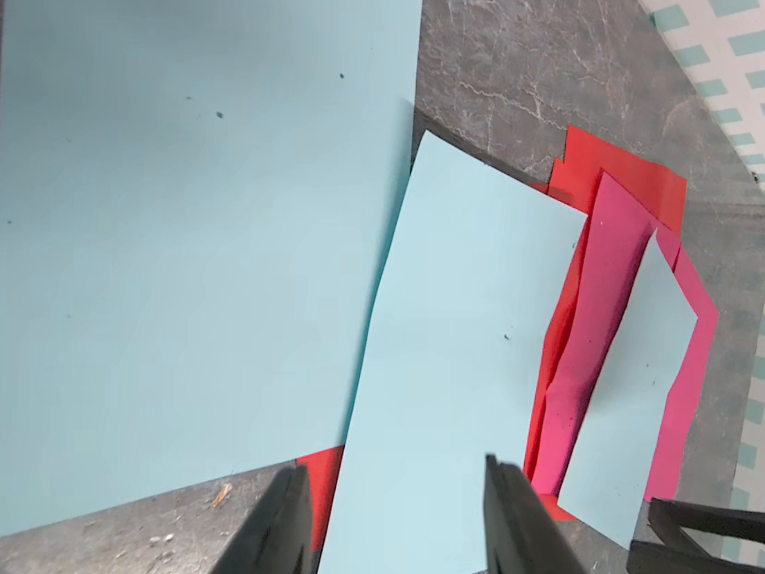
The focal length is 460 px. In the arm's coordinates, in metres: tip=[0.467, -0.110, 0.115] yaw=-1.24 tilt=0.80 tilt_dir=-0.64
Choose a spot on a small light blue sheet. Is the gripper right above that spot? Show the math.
Small light blue sheet: at (602, 491)
Going straight down, the gripper lands at: (219, 373)
Gap right in the image ≈ 0.297 m
Gap up in the image ≈ -0.153 m
Image right, in the arm's axes = (cos(yaw), sin(yaw)) = (cos(-1.24), sin(-1.24)) = (0.325, -0.946)
Image up, in the arm's axes = (-sin(yaw), cos(yaw)) = (0.946, 0.325)
Move = gap right × image right + gap up × image up = 0.297 × (0.325, -0.946) + (-0.153) × (0.946, 0.325) = (-0.048, -0.331) m
Goal = tip + move = (0.467, -0.110) + (-0.048, -0.331) = (0.419, -0.441) m
Length of the move = √((-0.048)² + (-0.331)²) = 0.334 m
Lined up (within 0.02 m)? 0.334 ≥ 0.02, so no
